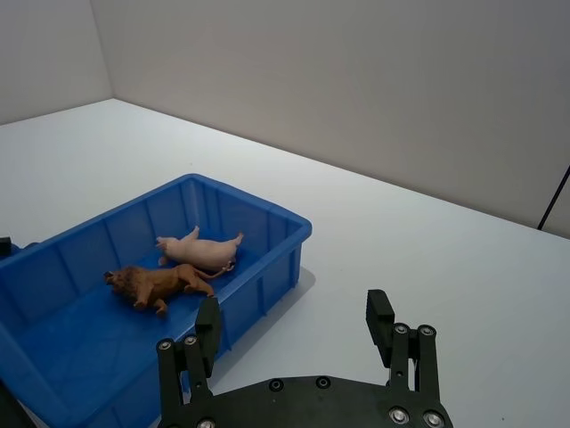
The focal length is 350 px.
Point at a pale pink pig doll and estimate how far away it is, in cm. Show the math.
Position in the image: (207, 254)
Edges: (158, 243), (235, 252)
Span in pixels = sqrt((235 - 158)^2 + (252 - 243)^2) = 78 px
Real span ≈ 8.3 cm
Depth = focal length * real span / span in pixels = 350 * 8.3 / 78 = 37.2 cm
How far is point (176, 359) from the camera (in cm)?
14.2
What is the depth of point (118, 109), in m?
0.834
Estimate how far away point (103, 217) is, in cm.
34.4
